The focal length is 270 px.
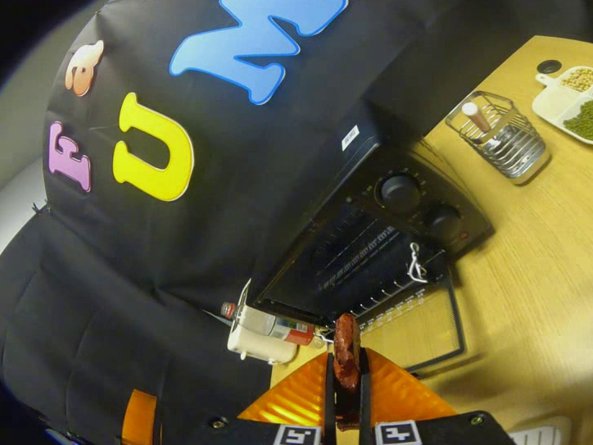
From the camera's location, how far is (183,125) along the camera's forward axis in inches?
22.22

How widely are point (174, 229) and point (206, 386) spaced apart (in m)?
0.872

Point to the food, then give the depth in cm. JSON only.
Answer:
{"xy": [346, 350], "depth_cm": 10.2}

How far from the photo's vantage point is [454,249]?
0.262 m

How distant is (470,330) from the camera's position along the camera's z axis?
0.206m

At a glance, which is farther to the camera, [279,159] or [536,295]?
[279,159]

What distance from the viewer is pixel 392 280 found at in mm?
294

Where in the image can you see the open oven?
(363, 251)

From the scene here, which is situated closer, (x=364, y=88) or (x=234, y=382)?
(x=364, y=88)

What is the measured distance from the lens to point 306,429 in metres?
0.055

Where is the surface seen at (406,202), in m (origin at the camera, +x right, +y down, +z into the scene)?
(0.097, -0.021, 0.219)

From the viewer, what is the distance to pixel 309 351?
0.515 m

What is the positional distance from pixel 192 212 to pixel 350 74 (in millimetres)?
579

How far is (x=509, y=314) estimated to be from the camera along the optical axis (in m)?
0.173

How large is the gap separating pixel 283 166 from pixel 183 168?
0.896 ft

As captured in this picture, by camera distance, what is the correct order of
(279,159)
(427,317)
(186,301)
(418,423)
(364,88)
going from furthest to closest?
(186,301)
(279,159)
(364,88)
(427,317)
(418,423)

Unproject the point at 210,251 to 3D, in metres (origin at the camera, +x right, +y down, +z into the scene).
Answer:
(-0.281, 0.100, 0.819)

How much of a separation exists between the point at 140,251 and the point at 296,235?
831mm

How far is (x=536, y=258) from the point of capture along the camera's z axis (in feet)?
0.573
